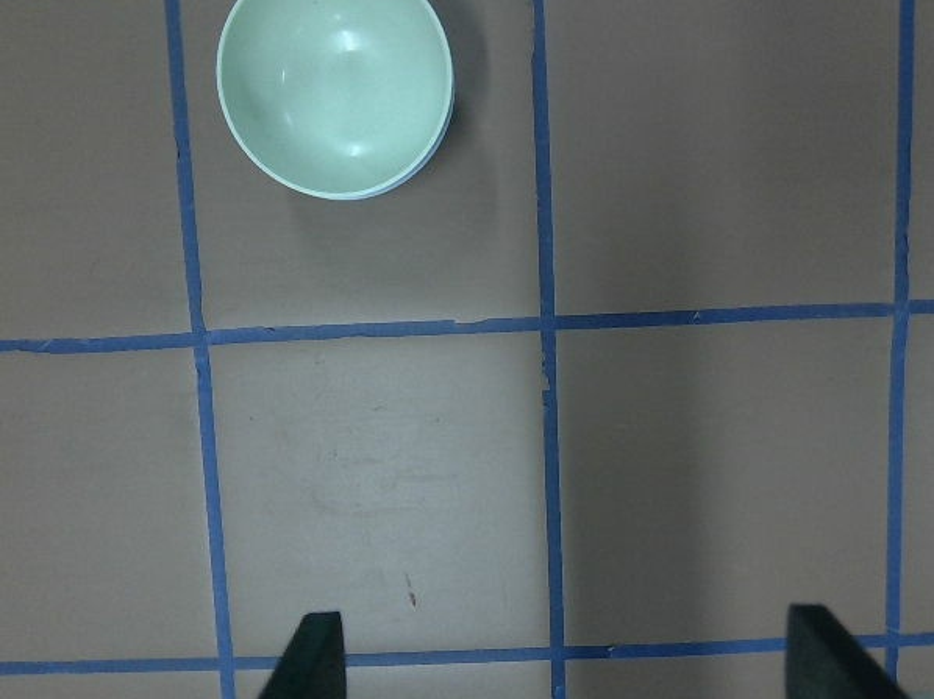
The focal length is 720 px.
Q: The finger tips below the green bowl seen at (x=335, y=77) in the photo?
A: Yes.
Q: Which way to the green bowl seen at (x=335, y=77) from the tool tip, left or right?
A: Left!
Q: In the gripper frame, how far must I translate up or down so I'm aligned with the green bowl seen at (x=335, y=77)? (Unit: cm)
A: Just 20.9 cm up.
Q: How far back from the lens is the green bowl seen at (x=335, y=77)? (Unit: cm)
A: Depth: 47.4 cm.
